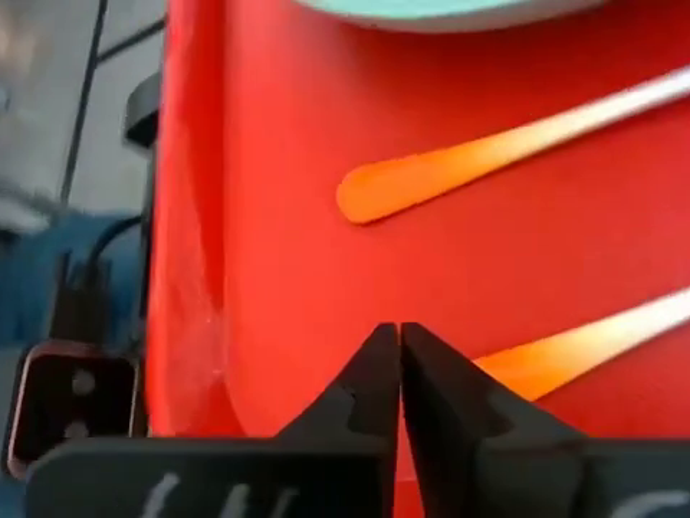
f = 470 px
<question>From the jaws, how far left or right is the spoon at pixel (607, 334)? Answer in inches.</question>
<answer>right: 2.1 in</answer>
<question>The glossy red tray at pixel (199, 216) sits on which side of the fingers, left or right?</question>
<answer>left</answer>
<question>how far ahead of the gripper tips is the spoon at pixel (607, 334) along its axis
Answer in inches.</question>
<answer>0.2 in</answer>
